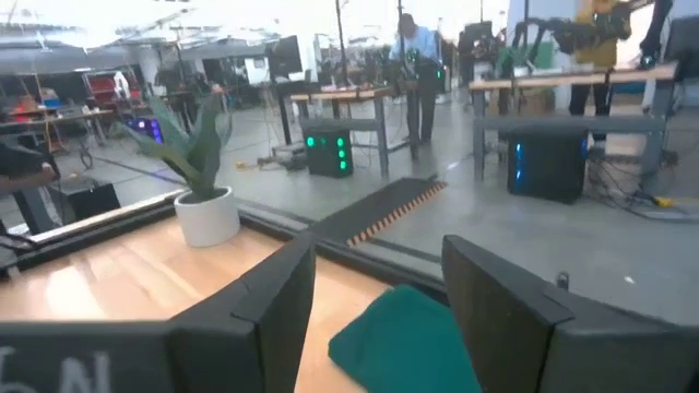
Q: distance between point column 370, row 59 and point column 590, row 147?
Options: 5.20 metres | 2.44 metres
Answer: 2.44 metres
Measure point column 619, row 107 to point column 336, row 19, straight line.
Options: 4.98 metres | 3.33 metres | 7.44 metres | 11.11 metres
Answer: 3.33 metres
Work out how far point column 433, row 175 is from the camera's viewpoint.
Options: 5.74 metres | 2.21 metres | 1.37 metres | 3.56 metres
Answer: 3.56 metres
